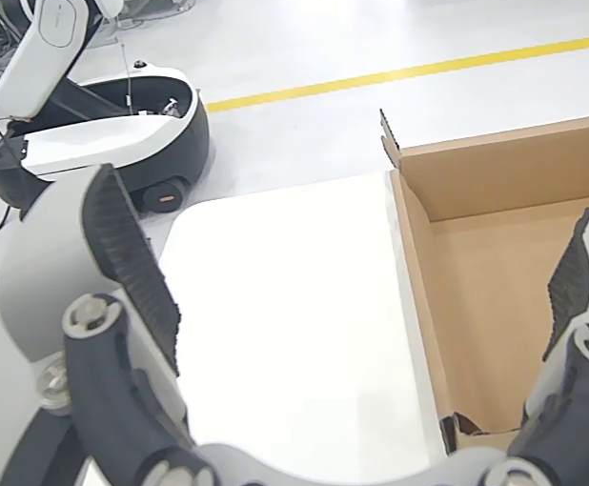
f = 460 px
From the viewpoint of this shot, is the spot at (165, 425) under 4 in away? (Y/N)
Y
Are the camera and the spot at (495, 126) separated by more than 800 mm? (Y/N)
Y
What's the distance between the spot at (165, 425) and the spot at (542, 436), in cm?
I'd say 5.8 cm.
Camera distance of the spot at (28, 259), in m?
Somewhere near 0.092 m.
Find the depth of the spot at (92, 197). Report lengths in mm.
100 mm or so.
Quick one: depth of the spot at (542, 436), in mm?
It's 67 mm away.
